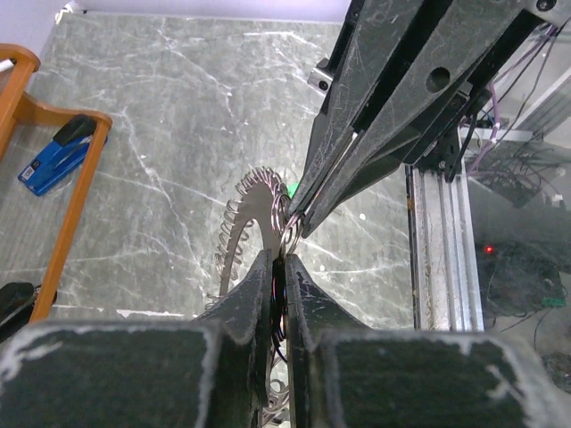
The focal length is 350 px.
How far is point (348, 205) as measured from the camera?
1.856 ft

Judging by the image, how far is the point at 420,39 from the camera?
13.3cm

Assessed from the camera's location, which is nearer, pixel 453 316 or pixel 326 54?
pixel 453 316

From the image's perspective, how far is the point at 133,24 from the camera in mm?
724

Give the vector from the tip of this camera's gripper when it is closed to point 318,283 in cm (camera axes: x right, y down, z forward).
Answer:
(5.0, 8.0, 37.1)

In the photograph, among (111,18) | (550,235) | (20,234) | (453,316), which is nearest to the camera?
(453,316)

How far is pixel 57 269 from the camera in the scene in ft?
1.689

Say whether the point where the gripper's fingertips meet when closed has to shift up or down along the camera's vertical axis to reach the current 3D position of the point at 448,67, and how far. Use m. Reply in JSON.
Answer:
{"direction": "up", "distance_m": 0.074}

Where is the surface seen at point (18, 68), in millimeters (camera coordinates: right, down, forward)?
(-366, -203, 475)

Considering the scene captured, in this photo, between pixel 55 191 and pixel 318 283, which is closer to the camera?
pixel 318 283

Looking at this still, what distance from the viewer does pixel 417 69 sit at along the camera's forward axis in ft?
0.433

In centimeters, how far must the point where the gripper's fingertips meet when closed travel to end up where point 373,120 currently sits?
6.8

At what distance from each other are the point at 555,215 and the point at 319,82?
2.190ft

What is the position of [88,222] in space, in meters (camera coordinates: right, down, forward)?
(-0.316, 0.010, 0.559)

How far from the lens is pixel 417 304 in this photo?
50.8 centimetres

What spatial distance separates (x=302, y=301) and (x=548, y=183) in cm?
79.1

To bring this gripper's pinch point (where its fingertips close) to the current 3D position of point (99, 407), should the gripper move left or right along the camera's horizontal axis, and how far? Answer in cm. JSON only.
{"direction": "left", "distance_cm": 1.7}

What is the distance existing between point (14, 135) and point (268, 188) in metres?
0.656

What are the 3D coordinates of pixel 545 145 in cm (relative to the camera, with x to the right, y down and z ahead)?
(57.0, -15.4, 75.5)

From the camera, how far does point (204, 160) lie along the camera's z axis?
23.63 inches

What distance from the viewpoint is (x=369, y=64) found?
0.446 feet

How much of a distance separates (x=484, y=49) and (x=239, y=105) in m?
0.560

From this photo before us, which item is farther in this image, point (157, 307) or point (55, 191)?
point (55, 191)

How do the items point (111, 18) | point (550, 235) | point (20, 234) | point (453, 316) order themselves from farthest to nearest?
point (111, 18), point (550, 235), point (20, 234), point (453, 316)

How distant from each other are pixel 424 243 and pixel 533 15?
44.1cm

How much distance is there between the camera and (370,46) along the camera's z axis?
13.4 cm

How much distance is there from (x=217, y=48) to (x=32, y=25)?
0.365 m
